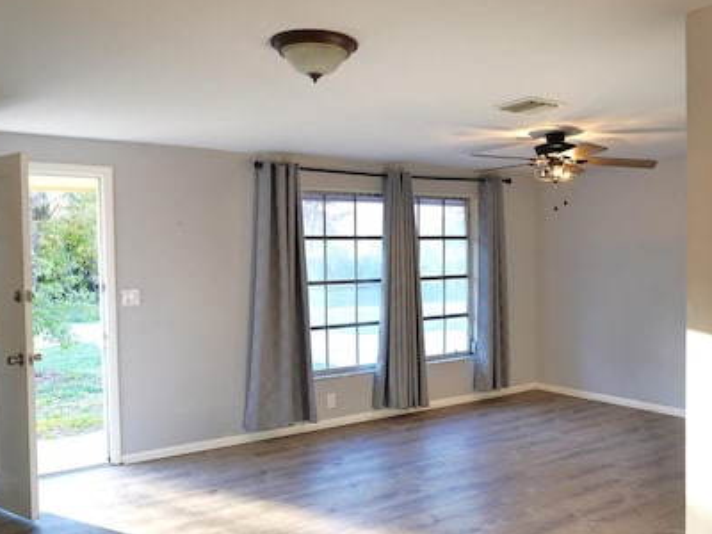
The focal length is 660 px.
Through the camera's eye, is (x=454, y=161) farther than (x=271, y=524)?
Yes

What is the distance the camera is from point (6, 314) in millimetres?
3905

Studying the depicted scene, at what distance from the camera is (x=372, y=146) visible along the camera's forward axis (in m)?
5.14

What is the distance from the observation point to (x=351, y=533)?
356 cm

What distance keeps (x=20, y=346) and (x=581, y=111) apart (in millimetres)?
3405

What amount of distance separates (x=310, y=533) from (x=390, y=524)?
45 cm

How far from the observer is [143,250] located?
4999 millimetres

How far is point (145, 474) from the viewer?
4.64 m

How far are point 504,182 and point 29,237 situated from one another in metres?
4.52

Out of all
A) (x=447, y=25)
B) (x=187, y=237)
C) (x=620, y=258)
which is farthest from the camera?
(x=620, y=258)

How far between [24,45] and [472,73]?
180cm

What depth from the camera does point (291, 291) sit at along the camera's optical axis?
17.6 feet

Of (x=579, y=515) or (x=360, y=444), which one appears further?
(x=360, y=444)

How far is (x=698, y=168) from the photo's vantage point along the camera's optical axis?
2.15 m

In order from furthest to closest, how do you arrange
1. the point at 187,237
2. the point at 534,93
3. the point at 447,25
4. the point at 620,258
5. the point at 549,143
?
the point at 620,258
the point at 187,237
the point at 549,143
the point at 534,93
the point at 447,25

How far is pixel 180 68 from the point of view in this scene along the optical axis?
2.92 metres

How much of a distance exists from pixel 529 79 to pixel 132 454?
3793 millimetres

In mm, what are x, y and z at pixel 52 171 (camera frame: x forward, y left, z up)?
(4688, 2049, 642)

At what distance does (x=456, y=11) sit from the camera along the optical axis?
2196 mm

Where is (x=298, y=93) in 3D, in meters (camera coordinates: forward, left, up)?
(3.36, 0.28, 0.86)

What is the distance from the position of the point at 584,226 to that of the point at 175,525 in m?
4.77

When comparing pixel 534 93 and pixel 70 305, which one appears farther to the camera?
pixel 70 305

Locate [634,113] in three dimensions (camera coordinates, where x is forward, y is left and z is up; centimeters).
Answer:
(380, -163, 90)
